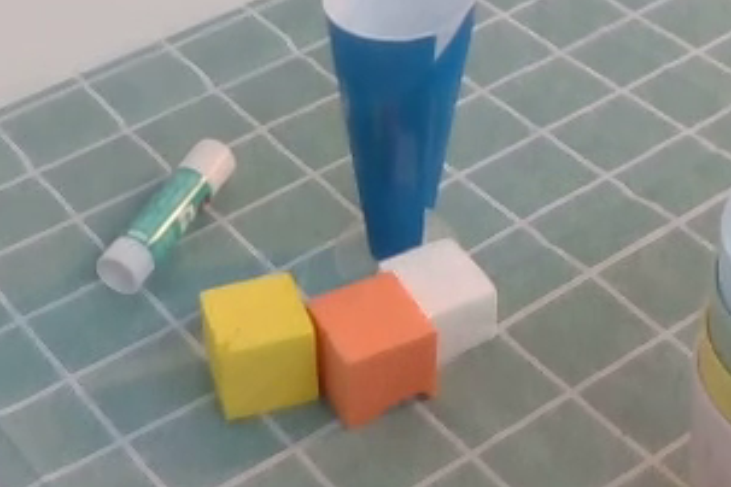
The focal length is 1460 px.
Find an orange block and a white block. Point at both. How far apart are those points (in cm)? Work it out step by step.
Orange block: pixel (377, 336), depth ≈ 50.7 cm
White block: pixel (452, 288), depth ≈ 53.3 cm
Difference in the image plane ≈ 3.3 cm
Depth difference = 53.3 - 50.7 = 2.6 cm
Total distance = √(difference in the image plane² + depth difference²) = √(3.3² + 2.6²) = 4.2 cm
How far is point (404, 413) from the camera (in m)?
0.527
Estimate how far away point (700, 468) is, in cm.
44.2
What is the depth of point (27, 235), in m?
0.611
